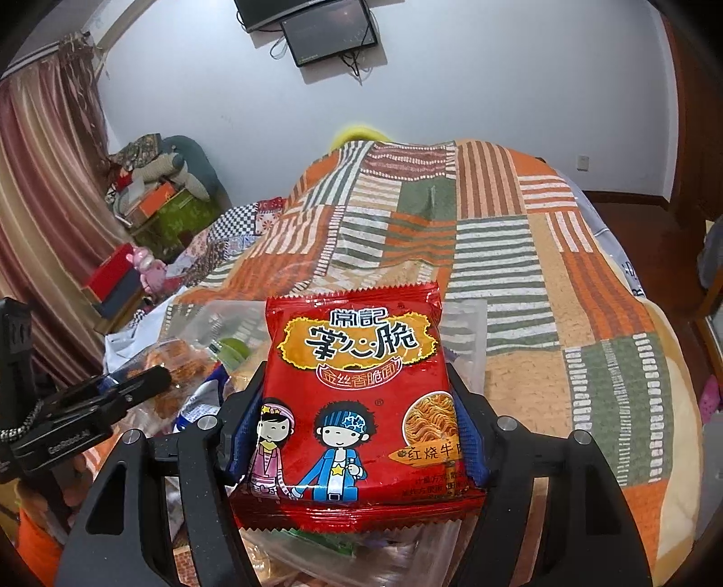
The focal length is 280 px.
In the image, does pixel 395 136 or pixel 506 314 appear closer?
pixel 506 314

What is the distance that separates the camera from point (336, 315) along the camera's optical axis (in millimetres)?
113

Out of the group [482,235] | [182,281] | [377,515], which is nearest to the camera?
[377,515]

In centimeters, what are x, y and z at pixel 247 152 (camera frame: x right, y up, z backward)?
(-59.5, 83.1, -133.5)

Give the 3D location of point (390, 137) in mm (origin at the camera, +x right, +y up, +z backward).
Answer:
(183, 800, -1207)

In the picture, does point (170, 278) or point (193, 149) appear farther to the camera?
point (193, 149)

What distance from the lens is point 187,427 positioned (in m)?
0.068

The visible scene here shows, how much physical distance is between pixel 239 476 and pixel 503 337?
235 millimetres

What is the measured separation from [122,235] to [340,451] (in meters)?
1.861

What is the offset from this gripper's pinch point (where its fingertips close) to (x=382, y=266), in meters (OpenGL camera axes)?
(0.041, 0.087, -0.283)

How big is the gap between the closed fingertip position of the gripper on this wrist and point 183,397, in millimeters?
130

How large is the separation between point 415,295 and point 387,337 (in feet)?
0.084

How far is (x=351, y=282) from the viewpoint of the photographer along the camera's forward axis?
1.246 feet

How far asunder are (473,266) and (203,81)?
1.658 m

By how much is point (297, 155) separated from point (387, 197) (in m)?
1.109

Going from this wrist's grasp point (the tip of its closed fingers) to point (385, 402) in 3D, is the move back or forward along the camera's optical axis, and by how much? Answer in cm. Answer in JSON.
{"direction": "back", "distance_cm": 4.3}

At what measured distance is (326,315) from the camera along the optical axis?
11.3 centimetres

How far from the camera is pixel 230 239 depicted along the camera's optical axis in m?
0.907

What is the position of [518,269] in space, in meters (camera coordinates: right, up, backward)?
(0.204, 0.038, -0.303)

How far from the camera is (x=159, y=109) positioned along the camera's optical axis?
1.113 metres

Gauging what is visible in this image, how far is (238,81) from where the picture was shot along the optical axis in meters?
1.024

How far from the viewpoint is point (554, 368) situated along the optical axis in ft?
0.543

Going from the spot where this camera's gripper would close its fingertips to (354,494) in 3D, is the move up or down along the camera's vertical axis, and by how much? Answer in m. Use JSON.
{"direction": "down", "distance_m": 0.019}

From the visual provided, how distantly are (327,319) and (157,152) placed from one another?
1863 mm

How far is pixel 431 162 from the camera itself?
0.520m

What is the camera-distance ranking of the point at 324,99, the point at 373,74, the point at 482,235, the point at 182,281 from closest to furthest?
the point at 482,235 < the point at 182,281 < the point at 373,74 < the point at 324,99

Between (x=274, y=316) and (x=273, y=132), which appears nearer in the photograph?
(x=274, y=316)
